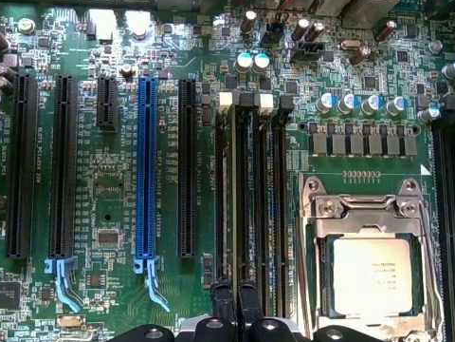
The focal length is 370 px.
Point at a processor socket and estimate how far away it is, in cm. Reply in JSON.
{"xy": [373, 273], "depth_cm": 19.2}
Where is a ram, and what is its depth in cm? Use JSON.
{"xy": [235, 206], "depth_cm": 19.0}
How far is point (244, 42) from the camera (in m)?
0.205
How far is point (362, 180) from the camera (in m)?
0.203
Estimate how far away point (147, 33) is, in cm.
20.1
